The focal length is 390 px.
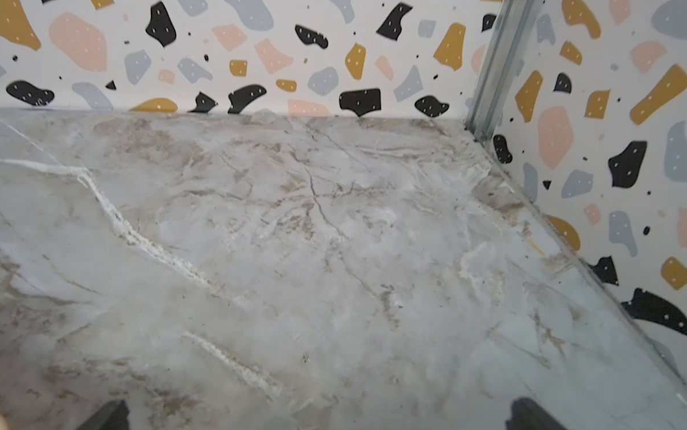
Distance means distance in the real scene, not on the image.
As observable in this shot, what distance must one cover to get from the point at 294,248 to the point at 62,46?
35.8cm

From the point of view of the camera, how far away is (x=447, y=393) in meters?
0.228

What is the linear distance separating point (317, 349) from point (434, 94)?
1.267 ft

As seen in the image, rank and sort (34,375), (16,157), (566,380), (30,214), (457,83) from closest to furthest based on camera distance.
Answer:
(34,375) → (566,380) → (30,214) → (16,157) → (457,83)

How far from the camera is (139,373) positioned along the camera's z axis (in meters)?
0.210

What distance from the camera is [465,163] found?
0.422 meters

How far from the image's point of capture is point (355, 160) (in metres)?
0.399

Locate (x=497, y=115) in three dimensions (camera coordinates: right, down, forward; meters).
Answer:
(0.202, -0.125, 0.521)

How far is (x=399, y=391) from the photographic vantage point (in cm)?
22.4

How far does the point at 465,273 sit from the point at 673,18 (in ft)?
0.827

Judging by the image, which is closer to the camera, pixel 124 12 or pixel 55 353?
pixel 55 353

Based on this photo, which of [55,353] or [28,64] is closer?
[55,353]

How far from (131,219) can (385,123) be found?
298 millimetres

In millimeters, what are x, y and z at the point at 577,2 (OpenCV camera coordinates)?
(236, -202, 398)

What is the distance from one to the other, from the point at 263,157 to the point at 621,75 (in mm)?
337

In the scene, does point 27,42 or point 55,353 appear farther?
point 27,42

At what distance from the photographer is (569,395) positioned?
0.238m

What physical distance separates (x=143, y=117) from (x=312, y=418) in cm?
35.6

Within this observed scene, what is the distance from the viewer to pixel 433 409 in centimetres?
22.0

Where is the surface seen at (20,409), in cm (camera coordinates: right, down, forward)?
(-16.3, 9.1, 18.9)

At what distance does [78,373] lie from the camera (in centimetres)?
20.5

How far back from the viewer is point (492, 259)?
1.032ft

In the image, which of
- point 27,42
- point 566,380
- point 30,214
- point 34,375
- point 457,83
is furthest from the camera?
point 457,83
